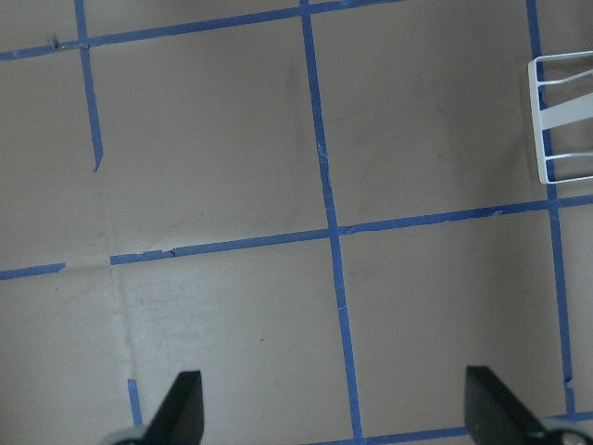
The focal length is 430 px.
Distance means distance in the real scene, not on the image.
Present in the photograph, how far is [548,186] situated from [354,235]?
0.702ft

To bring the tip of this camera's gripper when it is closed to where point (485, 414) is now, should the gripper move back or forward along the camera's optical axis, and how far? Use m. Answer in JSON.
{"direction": "back", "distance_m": 0.031}

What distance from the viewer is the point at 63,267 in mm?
484

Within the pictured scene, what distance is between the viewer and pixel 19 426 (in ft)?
1.631

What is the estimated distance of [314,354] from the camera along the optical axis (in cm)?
48.2

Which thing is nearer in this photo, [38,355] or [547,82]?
[547,82]

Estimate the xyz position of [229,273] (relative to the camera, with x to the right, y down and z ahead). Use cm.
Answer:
(-7.7, 5.6, 47.9)

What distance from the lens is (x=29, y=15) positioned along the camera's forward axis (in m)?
0.467

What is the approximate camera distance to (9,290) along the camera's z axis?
0.487m

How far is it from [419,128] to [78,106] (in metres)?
0.372

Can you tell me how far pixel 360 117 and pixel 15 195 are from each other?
1.289ft

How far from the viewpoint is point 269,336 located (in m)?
0.482

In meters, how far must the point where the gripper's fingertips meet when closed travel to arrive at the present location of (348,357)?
0.337

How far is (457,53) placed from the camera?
1.500 ft

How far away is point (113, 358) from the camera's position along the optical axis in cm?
48.9

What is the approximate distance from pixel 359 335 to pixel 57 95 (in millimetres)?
425

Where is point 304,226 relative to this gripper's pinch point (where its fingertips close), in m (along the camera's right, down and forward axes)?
(-0.005, -0.053, 0.313)

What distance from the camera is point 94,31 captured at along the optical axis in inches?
18.37

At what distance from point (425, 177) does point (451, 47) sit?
0.139m

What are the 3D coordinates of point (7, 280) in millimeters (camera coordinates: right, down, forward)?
(-330, 66, 487)

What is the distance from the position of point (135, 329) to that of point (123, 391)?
74 millimetres

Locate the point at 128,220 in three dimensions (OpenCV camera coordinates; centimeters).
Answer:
(-18.9, -0.3, 47.8)

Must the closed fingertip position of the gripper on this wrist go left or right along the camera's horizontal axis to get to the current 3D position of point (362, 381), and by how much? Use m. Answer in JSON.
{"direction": "right", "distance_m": 0.060}

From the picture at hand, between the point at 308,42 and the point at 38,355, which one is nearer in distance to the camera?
the point at 308,42

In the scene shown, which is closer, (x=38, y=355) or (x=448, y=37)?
(x=448, y=37)
